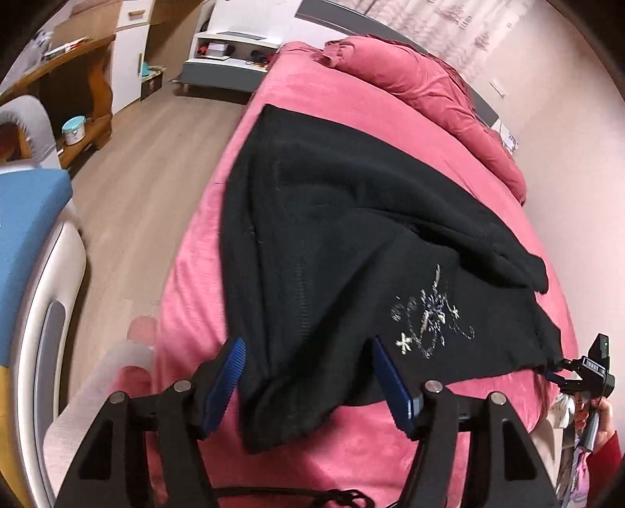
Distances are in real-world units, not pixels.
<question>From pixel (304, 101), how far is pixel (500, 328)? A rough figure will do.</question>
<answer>52 centimetres or so.</answer>
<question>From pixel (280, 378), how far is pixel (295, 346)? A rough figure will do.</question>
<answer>2 centimetres or so.</answer>
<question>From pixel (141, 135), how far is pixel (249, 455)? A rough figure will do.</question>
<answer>134 centimetres or so.</answer>
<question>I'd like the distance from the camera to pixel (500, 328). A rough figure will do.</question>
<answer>Roughly 23 centimetres.</answer>
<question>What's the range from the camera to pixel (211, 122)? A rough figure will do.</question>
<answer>105 centimetres.</answer>
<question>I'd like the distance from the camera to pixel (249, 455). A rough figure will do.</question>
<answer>The depth is 11 centimetres.</answer>
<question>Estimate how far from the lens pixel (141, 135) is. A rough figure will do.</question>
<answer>The depth is 84 centimetres.</answer>
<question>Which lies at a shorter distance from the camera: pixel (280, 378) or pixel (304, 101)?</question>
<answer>Looks like pixel (280, 378).</answer>
